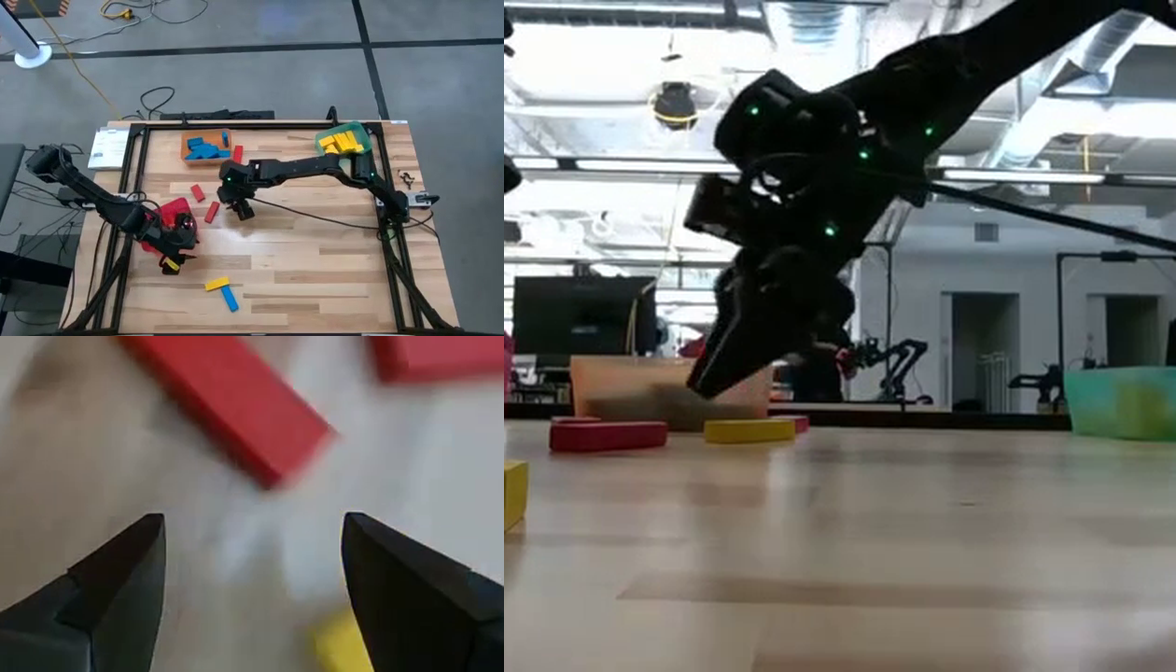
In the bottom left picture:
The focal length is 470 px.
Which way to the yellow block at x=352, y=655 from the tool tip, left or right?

right

